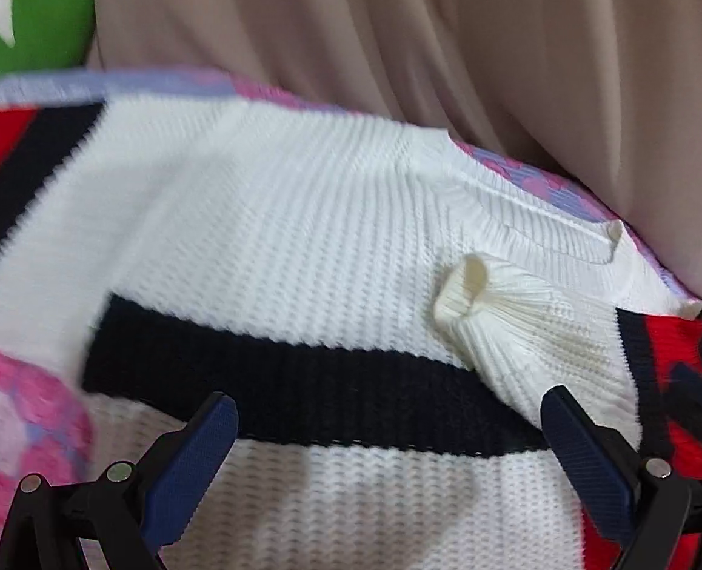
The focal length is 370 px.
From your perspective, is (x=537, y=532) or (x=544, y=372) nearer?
(x=537, y=532)

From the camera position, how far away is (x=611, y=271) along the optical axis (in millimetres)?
264

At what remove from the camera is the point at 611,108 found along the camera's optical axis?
0.671ft

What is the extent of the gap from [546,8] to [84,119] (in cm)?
30.3

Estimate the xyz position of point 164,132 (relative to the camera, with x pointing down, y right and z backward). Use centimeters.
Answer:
(-9.0, -11.3, -19.0)

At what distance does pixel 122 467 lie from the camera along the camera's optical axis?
6.6 cm

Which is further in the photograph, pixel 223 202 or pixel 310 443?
pixel 223 202

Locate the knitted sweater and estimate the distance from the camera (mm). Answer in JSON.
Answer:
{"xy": [327, 265], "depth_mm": 178}

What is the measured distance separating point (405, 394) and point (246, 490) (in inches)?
3.23

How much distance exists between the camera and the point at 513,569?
0.13 metres

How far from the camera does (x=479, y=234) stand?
22.1 cm

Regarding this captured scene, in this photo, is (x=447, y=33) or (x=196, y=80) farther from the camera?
(x=196, y=80)

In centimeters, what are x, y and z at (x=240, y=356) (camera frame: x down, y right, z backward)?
(2.9, -4.6, -14.9)

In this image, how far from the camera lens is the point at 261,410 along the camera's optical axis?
0.461ft

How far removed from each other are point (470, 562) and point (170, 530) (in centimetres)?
13.1

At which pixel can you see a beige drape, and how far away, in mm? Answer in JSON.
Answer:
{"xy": [509, 40], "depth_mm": 212}

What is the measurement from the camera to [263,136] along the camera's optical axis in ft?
0.70

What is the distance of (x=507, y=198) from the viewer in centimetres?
25.8

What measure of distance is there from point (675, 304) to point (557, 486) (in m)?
0.31
